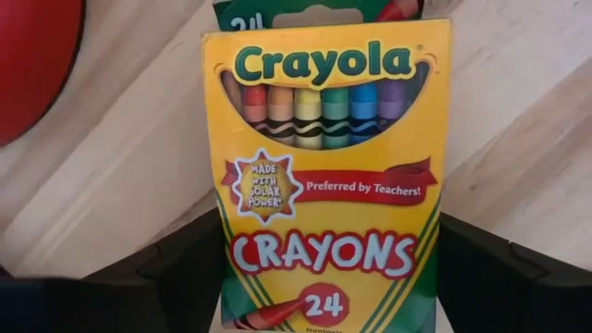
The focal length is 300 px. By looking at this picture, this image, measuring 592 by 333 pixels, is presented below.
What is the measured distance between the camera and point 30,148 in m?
0.132

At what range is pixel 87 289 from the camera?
0.141 feet

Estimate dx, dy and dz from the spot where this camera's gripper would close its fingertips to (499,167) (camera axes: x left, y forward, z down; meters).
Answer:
(-0.065, 0.001, -0.020)

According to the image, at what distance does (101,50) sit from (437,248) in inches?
5.72

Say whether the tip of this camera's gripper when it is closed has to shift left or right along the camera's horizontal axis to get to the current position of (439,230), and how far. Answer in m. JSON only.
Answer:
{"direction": "right", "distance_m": 0.031}

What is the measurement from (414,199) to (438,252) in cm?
2.0

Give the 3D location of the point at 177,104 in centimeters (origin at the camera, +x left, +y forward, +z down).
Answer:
(4.9, 12.2, -2.6)

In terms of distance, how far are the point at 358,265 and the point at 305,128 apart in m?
0.042

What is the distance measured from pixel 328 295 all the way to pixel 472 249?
0.041 metres

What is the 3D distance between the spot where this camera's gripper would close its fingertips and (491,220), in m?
0.064

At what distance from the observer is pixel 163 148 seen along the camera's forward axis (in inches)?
4.92

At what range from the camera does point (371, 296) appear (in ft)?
0.284

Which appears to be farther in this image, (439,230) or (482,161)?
(482,161)

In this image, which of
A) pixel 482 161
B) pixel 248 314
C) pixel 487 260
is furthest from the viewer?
pixel 482 161

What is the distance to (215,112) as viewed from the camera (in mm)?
87

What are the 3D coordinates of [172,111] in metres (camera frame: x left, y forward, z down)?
(0.052, 0.122, -0.024)

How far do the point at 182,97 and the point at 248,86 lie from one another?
5.0 cm

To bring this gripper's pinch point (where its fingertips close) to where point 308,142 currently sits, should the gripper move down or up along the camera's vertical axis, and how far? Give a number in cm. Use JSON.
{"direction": "up", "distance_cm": 2.6}

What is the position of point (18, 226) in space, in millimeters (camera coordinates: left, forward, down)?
(131, 139, 27)

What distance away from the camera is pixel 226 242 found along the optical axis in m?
0.092

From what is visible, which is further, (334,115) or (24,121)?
(24,121)

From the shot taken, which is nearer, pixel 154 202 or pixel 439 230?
pixel 439 230

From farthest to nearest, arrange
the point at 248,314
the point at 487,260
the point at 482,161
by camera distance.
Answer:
the point at 482,161 > the point at 248,314 > the point at 487,260

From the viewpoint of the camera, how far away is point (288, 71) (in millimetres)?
81

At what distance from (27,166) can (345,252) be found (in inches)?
5.74

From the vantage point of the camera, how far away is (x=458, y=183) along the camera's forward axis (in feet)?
0.372

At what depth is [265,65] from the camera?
8.2cm
